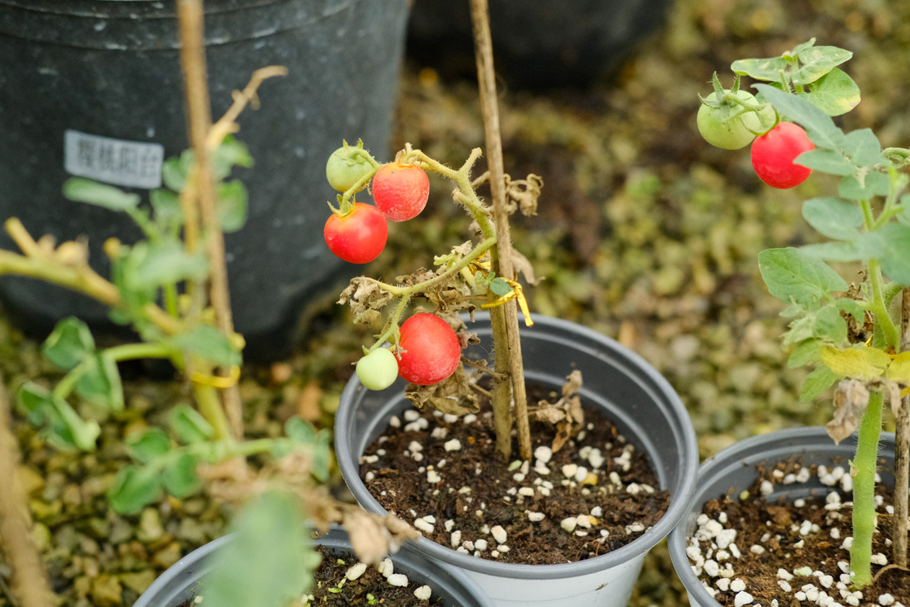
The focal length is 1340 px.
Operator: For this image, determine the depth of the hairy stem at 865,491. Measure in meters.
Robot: 0.515 m.
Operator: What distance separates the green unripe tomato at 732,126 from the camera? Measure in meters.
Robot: 0.479 m.
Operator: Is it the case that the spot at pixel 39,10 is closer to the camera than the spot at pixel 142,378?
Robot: Yes.
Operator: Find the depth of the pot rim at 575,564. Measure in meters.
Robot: 0.503 m.
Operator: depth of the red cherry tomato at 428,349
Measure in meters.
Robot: 0.494 m.
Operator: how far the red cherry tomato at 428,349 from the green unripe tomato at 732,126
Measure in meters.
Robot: 0.136 m.
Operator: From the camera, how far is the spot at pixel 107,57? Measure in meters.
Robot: 0.580 m.
